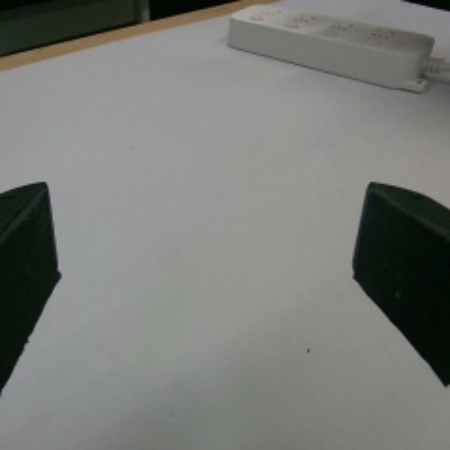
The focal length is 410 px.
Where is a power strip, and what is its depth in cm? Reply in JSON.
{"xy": [377, 55], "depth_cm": 37.0}
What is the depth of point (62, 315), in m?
0.20
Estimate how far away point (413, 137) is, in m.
0.32
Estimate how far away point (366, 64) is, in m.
0.38
